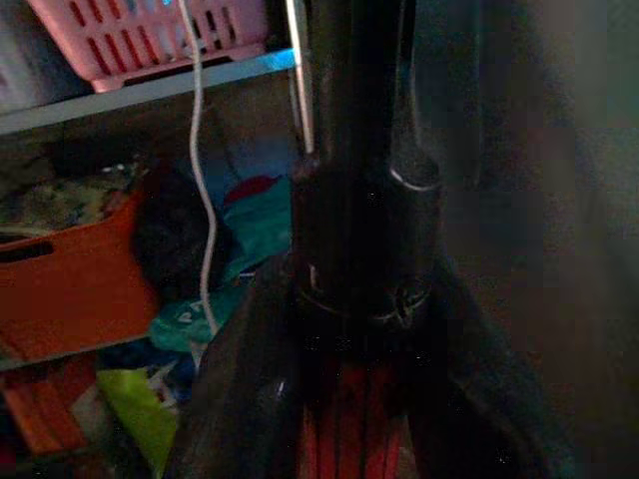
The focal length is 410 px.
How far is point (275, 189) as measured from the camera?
2.574 ft

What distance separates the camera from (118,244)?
0.545 meters

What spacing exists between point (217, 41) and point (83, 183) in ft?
1.246

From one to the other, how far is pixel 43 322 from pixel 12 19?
1.327ft

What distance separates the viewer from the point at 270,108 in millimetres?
847

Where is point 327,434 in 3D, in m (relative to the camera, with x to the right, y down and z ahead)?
(0.001, 0.039, 0.078)

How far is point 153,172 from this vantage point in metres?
0.698

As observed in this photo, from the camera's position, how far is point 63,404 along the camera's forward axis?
0.669m

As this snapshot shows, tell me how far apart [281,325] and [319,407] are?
0.022 meters

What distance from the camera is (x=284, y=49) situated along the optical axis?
492 millimetres

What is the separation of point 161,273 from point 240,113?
1.338 ft

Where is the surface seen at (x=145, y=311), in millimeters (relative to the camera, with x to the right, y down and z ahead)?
(-273, 114, 606)

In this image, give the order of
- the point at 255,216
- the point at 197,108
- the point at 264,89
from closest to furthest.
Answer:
the point at 197,108
the point at 255,216
the point at 264,89

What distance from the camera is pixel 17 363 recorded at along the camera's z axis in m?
0.645

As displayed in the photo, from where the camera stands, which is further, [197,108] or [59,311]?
[59,311]

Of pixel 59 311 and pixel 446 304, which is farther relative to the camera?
pixel 59 311

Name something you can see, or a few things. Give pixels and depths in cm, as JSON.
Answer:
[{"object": "red handle", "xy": [345, 435], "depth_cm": 7.7}]

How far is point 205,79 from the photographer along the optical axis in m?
0.485
